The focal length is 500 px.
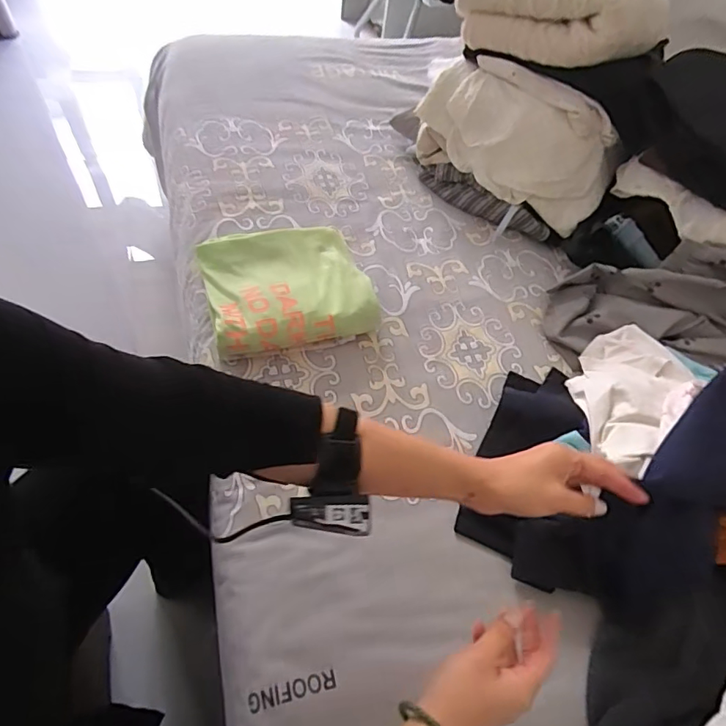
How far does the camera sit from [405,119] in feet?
3.075

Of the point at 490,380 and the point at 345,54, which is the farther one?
the point at 345,54

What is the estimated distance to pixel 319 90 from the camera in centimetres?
106.7

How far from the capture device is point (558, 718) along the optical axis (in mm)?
498

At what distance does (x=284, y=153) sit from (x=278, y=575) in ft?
2.382

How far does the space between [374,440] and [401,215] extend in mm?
557

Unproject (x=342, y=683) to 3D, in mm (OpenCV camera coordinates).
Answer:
(-20, 307, 480)

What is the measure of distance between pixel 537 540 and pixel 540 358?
0.284 m

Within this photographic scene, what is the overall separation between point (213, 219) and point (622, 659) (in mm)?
805

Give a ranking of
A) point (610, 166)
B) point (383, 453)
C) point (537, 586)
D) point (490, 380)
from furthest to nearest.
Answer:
point (610, 166) > point (490, 380) > point (537, 586) > point (383, 453)

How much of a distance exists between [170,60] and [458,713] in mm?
1258

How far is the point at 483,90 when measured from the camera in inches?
32.48

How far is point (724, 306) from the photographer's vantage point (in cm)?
70.4

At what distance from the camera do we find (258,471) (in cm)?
43.8

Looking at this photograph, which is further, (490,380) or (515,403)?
(490,380)

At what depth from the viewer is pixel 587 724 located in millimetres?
499

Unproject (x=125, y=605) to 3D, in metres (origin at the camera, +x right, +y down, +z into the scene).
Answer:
(-0.440, 0.448, 0.925)

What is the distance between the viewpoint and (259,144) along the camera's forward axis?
930 millimetres

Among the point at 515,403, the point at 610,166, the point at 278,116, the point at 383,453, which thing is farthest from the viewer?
the point at 278,116

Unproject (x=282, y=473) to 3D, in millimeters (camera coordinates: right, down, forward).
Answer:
(-70, 97, 438)

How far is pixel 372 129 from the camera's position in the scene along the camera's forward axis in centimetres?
101.0

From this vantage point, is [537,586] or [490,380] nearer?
[537,586]
